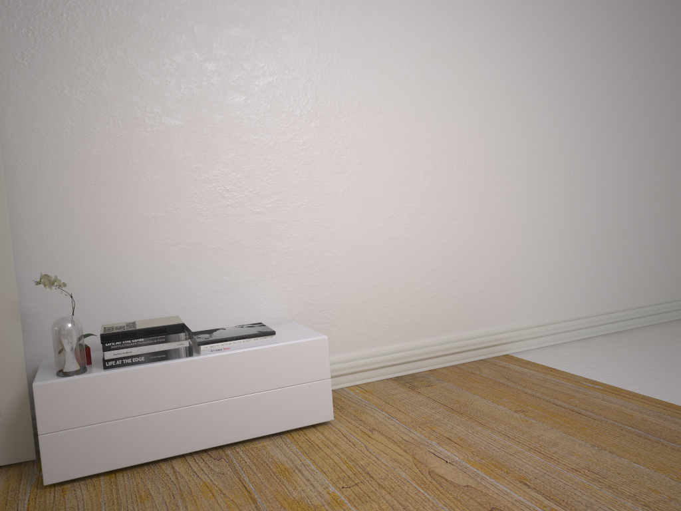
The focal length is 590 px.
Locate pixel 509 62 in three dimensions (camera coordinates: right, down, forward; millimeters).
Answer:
(924, -1230, 3739)

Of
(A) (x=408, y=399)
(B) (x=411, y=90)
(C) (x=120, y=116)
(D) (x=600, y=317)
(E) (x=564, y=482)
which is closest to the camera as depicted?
(E) (x=564, y=482)

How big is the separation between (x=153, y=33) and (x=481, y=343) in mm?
2538

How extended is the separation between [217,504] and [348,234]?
1.66 meters

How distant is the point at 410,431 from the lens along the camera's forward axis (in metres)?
2.61

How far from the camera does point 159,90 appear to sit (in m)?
2.86

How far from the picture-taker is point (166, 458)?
8.21 feet

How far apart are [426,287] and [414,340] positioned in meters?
0.33

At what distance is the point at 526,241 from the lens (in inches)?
152

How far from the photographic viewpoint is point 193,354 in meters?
2.54

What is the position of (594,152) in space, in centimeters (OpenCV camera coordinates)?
(159, -72, 407)

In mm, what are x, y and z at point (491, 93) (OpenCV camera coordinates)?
(799, -1018, 3690)

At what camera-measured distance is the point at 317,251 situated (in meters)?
3.24

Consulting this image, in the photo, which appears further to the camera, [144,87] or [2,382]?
[144,87]

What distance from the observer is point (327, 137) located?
324 cm

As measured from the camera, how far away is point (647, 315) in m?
4.33

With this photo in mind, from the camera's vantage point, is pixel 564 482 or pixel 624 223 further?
pixel 624 223

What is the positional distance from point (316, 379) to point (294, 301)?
608 millimetres

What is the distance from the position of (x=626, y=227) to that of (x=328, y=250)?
230cm

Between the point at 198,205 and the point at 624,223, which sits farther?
the point at 624,223

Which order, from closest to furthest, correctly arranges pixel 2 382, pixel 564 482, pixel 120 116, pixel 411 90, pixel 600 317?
pixel 564 482, pixel 2 382, pixel 120 116, pixel 411 90, pixel 600 317

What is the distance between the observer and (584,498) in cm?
193

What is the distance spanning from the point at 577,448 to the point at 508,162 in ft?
6.52
